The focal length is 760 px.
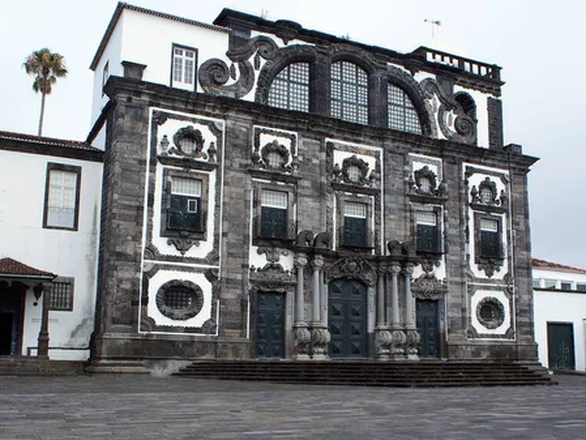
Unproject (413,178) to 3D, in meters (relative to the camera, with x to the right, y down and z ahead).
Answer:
(4.87, -1.69, 30.90)

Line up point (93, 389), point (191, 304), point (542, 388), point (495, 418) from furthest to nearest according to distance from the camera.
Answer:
point (191, 304), point (542, 388), point (93, 389), point (495, 418)

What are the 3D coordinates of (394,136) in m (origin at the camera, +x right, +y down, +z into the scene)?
(4.10, -3.36, 30.68)

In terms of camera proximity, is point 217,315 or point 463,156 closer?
point 217,315

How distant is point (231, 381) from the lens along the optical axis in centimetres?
2216

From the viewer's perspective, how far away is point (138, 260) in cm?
2516

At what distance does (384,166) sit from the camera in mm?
30461

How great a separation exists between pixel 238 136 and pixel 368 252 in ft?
22.0

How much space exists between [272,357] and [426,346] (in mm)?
6686

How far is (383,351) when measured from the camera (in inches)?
1118

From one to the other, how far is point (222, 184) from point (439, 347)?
427 inches

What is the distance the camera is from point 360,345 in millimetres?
28630

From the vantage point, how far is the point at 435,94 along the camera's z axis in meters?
32.8

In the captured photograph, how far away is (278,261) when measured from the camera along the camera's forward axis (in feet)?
90.2

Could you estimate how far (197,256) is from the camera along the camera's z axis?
85.6 feet

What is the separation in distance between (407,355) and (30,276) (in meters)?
13.7

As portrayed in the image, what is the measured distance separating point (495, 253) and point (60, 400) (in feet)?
73.8

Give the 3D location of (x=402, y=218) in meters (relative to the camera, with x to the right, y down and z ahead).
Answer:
(4.36, -0.05, 30.32)

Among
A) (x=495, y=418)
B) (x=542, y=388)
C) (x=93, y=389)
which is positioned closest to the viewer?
(x=495, y=418)

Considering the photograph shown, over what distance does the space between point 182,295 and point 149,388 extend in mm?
7763

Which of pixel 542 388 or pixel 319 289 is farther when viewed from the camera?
pixel 319 289

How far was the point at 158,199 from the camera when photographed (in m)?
25.9

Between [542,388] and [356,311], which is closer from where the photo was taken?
[542,388]
